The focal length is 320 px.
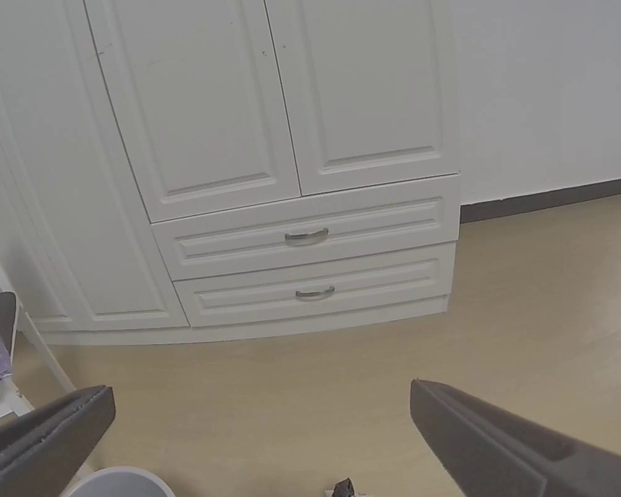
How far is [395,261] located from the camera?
872mm

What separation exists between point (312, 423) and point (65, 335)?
0.951 metres

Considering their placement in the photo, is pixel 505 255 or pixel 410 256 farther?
pixel 505 255

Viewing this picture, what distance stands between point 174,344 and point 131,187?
1.827 ft

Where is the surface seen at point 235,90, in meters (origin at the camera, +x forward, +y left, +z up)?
(0.640, 0.156, 0.342)

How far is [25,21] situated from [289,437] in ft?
3.941

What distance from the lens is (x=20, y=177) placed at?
2.215 feet

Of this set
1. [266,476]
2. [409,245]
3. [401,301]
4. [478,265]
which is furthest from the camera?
[478,265]

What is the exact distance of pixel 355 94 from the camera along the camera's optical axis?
2.180 feet

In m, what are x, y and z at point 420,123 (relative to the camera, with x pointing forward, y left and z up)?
(0.702, -0.258, 0.279)

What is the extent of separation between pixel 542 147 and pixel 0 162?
2.073 meters

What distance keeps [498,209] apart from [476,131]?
39.7 cm

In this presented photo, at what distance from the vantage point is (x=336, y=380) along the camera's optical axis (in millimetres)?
834

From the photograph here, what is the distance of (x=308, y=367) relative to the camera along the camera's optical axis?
88.3 centimetres

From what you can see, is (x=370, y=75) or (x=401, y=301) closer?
(x=370, y=75)

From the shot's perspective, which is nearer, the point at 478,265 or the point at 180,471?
the point at 180,471

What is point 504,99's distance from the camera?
1197 mm

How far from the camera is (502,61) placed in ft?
3.680

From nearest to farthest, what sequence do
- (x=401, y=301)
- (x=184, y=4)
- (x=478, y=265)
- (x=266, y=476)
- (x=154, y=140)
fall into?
(x=184, y=4), (x=266, y=476), (x=154, y=140), (x=401, y=301), (x=478, y=265)

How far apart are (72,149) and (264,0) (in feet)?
1.934

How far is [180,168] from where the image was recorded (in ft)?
2.342

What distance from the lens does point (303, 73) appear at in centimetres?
63.5

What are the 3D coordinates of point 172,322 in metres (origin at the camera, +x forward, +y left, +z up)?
(0.949, 0.429, -0.238)
